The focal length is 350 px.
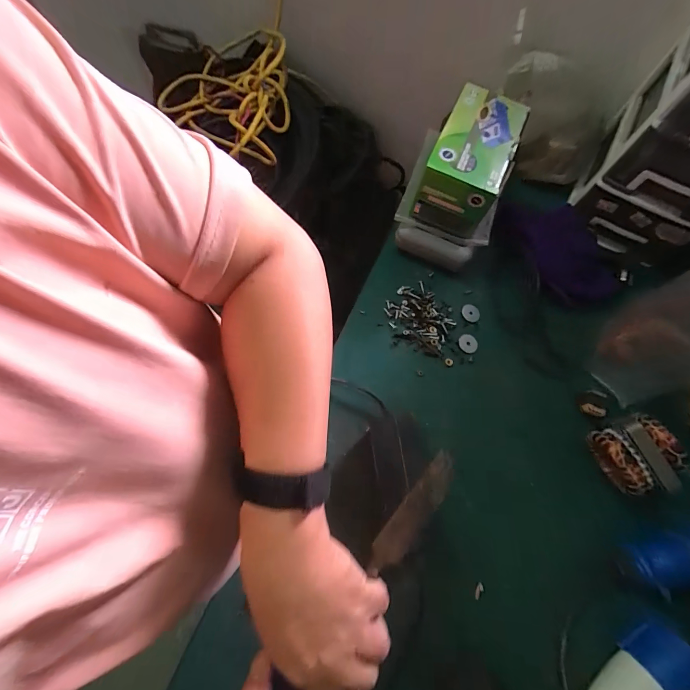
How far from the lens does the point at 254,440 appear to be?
23.7 cm

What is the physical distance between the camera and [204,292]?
23.5cm

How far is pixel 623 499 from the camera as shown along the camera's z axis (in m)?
0.471

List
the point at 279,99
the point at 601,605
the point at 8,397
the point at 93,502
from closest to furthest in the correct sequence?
the point at 8,397
the point at 93,502
the point at 601,605
the point at 279,99

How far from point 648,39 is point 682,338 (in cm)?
44.3

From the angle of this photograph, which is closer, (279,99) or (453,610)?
(453,610)

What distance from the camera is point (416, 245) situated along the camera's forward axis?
0.556m

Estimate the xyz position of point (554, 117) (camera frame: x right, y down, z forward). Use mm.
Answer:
(344, -373, 575)

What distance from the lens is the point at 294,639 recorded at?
0.225 metres

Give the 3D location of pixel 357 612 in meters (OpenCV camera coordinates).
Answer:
(0.008, 0.184, 0.241)

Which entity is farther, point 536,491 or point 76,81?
point 536,491

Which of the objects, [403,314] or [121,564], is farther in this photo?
[403,314]

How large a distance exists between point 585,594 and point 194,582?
0.482 meters

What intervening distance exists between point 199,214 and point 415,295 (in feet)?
1.331

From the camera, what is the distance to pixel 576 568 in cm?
46.9

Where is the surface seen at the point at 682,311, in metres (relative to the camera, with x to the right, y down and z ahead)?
(0.429, -0.042, 0.446)

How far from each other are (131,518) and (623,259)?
75.4cm

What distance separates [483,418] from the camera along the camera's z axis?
54.4 cm

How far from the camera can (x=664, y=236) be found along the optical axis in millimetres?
539

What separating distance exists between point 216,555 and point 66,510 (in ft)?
0.446

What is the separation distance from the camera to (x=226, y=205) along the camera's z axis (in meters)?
0.211

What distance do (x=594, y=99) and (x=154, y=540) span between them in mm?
815

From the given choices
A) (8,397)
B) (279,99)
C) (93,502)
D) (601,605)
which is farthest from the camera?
(279,99)
